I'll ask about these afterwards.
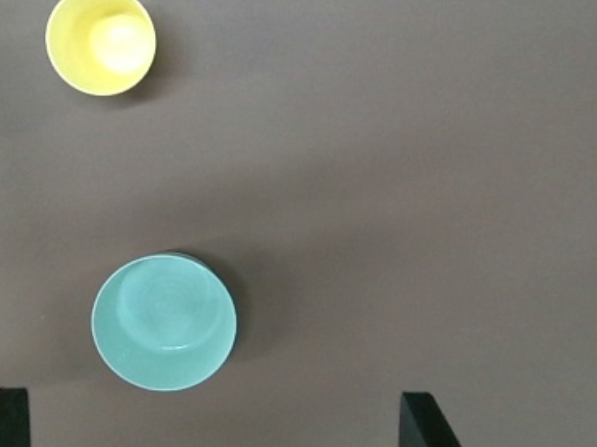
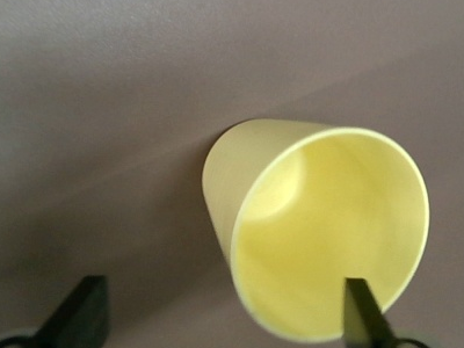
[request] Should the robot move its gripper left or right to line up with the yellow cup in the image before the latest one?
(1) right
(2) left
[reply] (2) left
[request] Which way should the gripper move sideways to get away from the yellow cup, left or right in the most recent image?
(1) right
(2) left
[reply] (2) left
